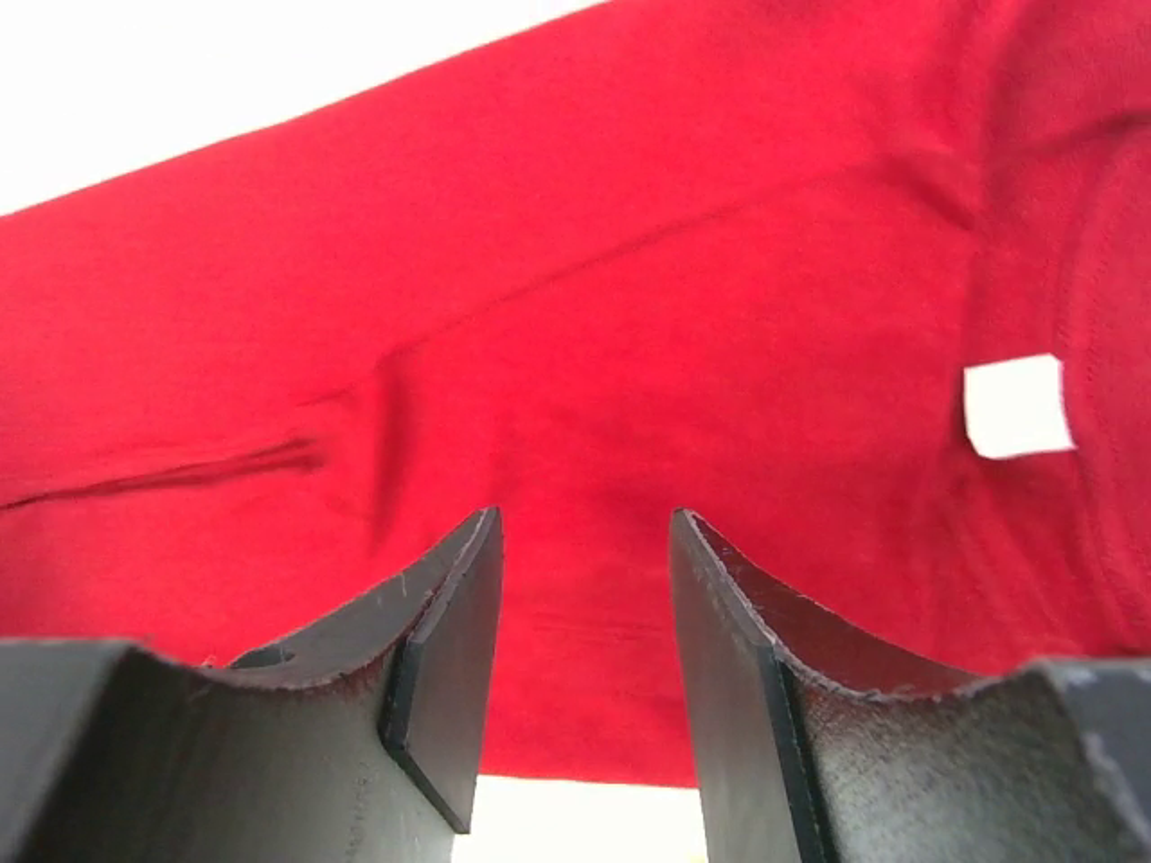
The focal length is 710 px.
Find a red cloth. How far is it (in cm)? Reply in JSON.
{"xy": [644, 259], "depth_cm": 21.5}
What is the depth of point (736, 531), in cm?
22.0
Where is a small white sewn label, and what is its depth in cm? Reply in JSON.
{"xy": [1013, 396], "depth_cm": 19.2}
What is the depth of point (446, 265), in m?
0.234
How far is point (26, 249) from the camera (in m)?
0.293
